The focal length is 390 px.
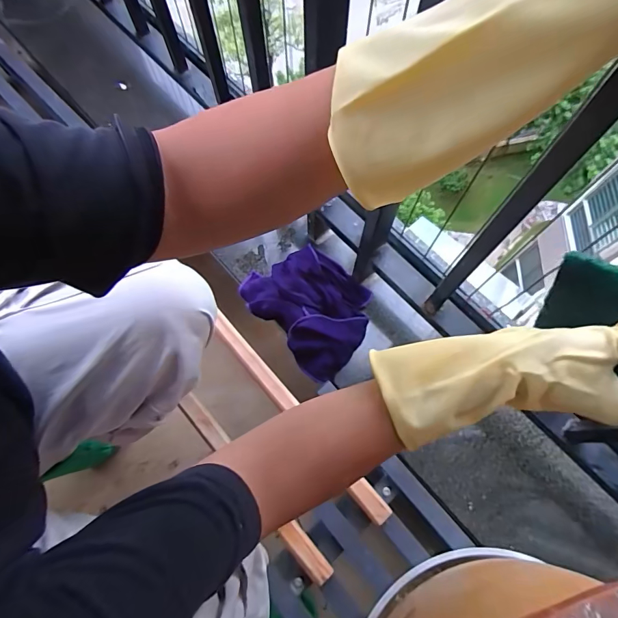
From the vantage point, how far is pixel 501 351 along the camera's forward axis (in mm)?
306

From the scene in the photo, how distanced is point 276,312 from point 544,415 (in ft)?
1.355

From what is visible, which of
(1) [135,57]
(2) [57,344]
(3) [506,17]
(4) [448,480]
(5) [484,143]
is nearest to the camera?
(3) [506,17]

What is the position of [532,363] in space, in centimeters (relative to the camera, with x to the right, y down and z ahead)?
(16.8, 4.1, 29.3)

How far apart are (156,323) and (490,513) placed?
21.08 inches

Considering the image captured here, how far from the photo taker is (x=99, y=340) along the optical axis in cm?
40.9

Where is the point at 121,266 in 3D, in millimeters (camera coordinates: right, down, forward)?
(-133, -30, 276)

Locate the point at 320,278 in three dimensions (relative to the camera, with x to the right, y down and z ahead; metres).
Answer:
(0.019, -0.051, 0.653)

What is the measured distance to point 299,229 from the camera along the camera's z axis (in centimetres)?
72.8

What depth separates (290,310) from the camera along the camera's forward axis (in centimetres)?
63.2

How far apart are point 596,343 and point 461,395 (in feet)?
0.332

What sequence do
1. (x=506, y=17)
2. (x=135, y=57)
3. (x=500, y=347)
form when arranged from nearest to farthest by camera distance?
(x=506, y=17)
(x=500, y=347)
(x=135, y=57)

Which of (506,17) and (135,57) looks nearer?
(506,17)

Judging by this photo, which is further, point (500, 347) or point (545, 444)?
point (545, 444)

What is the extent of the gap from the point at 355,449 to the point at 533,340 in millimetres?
167

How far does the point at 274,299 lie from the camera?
25.17 inches

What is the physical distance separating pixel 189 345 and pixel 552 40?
0.395 meters

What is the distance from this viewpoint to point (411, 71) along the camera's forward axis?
0.604 feet

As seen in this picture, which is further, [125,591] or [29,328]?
[29,328]

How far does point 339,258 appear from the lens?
0.714 meters

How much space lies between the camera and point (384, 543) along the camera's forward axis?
1.724 feet

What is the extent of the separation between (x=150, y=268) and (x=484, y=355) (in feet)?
1.147

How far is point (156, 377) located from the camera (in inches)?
16.94
